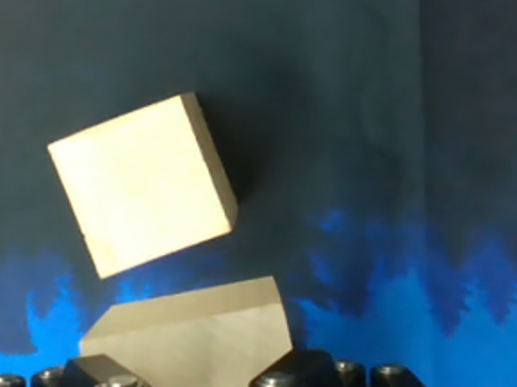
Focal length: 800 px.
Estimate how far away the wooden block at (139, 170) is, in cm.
32.1
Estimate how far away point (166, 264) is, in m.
0.38
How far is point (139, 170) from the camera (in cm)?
32.2
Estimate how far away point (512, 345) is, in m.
0.37
